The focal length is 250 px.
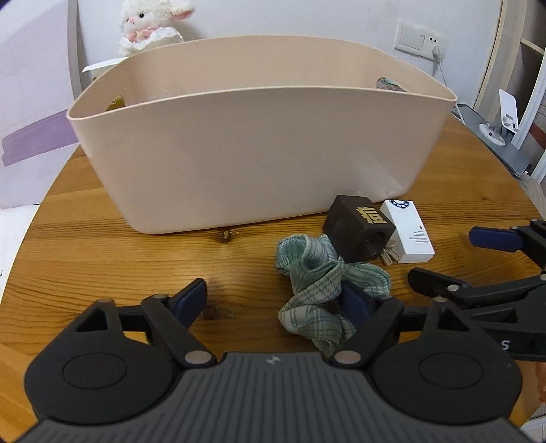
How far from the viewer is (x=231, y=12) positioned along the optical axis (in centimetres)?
41.3

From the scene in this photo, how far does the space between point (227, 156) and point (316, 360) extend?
0.380ft

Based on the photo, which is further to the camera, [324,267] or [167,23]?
[167,23]

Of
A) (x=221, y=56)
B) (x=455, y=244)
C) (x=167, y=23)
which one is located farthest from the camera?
(x=167, y=23)

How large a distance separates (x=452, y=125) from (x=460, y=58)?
38.6 centimetres

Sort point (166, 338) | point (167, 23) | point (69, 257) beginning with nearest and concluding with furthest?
point (166, 338) < point (69, 257) < point (167, 23)

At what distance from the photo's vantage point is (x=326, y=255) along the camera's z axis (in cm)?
16.2

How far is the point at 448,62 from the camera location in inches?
20.11

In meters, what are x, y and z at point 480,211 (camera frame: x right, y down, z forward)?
(0.254, -0.013, 0.237)

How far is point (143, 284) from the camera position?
0.170 metres

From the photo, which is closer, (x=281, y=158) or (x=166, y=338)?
(x=166, y=338)

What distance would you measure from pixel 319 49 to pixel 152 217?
0.917 ft

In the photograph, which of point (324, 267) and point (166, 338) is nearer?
point (166, 338)

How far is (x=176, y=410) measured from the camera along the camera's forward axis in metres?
0.040

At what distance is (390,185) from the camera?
0.662 ft

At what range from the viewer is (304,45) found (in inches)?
10.32

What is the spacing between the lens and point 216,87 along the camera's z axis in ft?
0.922

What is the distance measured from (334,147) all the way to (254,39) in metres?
0.204

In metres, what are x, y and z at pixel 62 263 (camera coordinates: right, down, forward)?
(-0.195, 0.039, 0.174)

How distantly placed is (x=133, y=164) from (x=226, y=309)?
110mm

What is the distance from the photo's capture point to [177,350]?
6.2 cm

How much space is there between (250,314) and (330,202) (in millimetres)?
105

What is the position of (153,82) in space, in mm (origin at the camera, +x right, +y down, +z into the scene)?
(-143, -166, 246)
